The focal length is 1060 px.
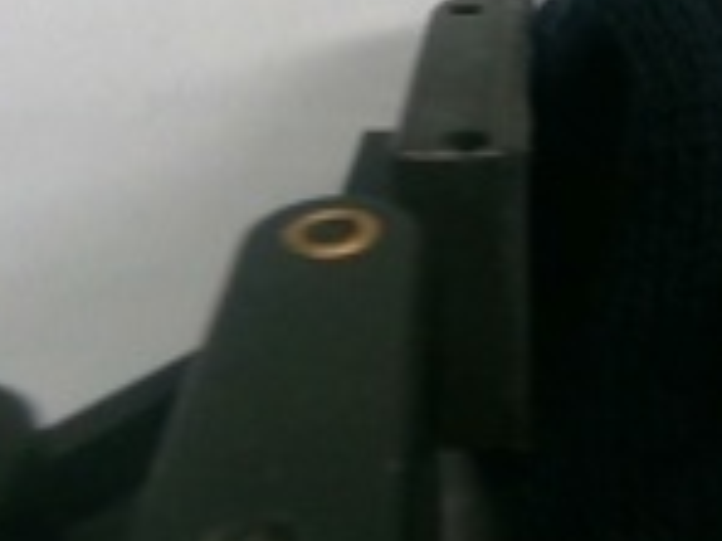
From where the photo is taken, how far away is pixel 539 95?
0.09m

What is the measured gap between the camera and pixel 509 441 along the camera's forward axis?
0.09 m

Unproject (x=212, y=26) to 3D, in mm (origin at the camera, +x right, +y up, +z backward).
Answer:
(-15, 26, -114)

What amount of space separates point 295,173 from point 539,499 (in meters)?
0.04

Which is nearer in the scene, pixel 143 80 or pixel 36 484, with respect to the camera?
pixel 36 484

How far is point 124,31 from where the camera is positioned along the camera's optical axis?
11.3 cm

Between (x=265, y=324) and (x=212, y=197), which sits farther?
(x=212, y=197)

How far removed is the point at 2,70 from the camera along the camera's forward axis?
111 millimetres

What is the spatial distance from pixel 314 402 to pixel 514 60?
4.1 cm

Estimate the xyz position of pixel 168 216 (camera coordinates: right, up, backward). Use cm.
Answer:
(-1.8, 0.5, -10.7)

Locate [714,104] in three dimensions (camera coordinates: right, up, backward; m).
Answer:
(0.029, 0.014, -0.084)

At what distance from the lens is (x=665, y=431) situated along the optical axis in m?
0.09

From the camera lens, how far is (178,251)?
0.11 metres

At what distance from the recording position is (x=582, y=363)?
0.291 ft

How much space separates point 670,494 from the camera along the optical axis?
0.285ft

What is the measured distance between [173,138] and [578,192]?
4.2cm

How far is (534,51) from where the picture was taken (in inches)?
3.76

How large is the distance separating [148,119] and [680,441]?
0.06 m

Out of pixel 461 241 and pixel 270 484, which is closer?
pixel 270 484
